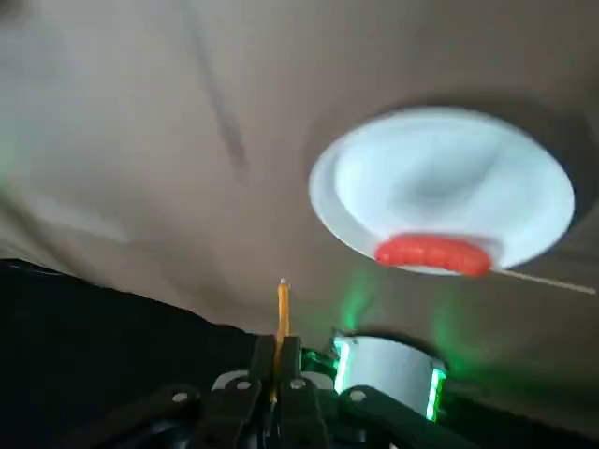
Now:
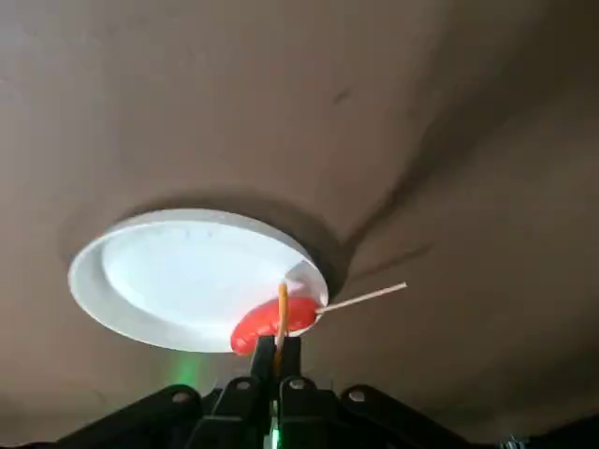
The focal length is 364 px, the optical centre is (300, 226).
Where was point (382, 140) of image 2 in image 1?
out of view
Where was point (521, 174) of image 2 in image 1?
out of view
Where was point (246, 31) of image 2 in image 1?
out of view
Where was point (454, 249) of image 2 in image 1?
out of view
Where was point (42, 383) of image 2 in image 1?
[252, 274]
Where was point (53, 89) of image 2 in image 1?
out of view
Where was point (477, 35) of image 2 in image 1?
out of view
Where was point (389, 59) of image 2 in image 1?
out of view
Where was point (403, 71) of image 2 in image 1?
out of view
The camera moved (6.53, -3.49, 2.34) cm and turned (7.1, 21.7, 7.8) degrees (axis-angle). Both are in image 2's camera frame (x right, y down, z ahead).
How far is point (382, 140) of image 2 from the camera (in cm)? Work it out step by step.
In image 1: out of view, so can't triangulate
Depth by eye ≈ 19.5 cm
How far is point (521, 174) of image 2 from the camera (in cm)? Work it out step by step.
In image 1: out of view, so can't triangulate
Depth by eye ≈ 21.8 cm
